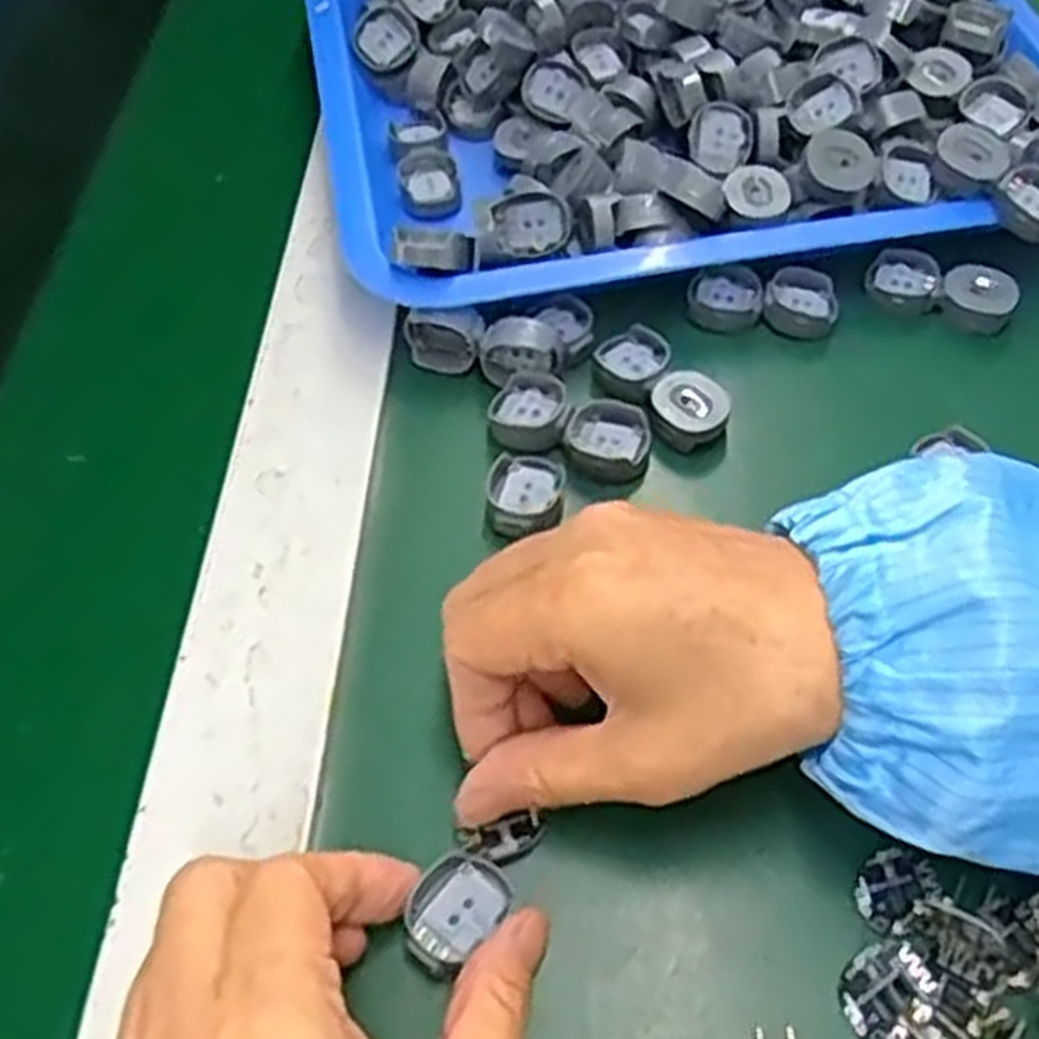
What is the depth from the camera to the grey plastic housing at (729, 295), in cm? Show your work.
Opposite edges: (686, 298), (763, 298)
Physical size across the line of sight ≈ 3.0 cm
Size in pixels = 763 − 686 = 77 px
Focal length ≈ 1150 px
Distance = focal length × physical size / size in pixels = 1150 × 3.0 / 77 = 44.8 cm
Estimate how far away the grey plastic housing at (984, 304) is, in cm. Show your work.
Opposite edges: (939, 298), (1020, 298)
Physical size across the line of sight ≈ 3.2 cm
Size in pixels = 1020 − 939 = 81 px
Distance = focal length × physical size / size in pixels = 1150 × 3.2 / 81 = 45.4 cm
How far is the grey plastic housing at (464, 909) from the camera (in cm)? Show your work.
Opposite edges: (495, 864), (413, 959)
Physical size across the line of sight ≈ 3.3 cm
Size in pixels = √((495 − 413)² + (959 − 864)²) = 125 px
Distance = focal length × physical size / size in pixels = 1150 × 3.3 / 125 = 30.4 cm
